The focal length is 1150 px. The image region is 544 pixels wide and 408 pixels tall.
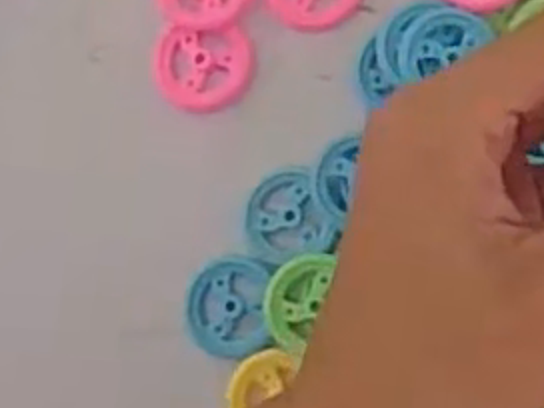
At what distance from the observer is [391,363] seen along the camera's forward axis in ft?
0.81

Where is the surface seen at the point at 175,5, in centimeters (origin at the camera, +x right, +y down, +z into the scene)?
(-2.9, -6.1, 35.2)

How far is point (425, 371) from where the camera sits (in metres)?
0.24

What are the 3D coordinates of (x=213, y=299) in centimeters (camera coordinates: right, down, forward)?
(-1.7, 2.8, 34.3)

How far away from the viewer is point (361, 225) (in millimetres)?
256

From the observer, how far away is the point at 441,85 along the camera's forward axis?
23.7cm

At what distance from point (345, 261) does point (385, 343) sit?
21 millimetres

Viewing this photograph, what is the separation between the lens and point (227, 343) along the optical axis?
34.2cm

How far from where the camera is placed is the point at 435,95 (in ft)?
0.78

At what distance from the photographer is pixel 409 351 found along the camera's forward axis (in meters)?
0.25

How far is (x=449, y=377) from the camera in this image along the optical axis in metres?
0.24

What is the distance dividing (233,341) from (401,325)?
0.340 ft

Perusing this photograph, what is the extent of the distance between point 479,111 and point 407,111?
0.66 inches

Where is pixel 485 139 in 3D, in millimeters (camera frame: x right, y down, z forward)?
(44, -13, 235)

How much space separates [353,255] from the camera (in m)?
0.26
